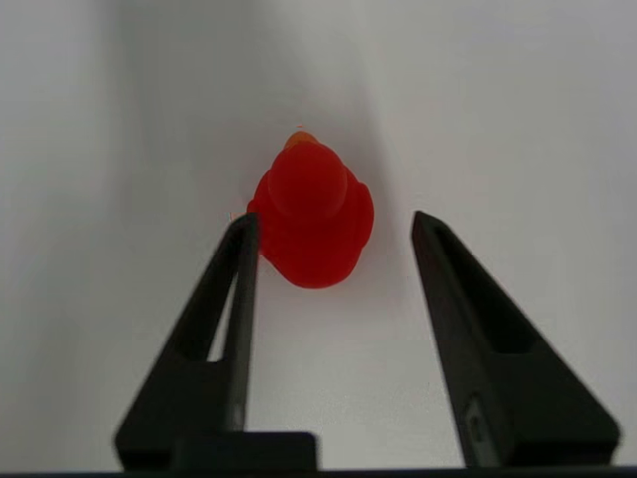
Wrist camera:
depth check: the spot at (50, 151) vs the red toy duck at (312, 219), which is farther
The spot at (50, 151)
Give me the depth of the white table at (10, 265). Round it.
About 17 cm
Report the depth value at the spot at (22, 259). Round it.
About 17 cm
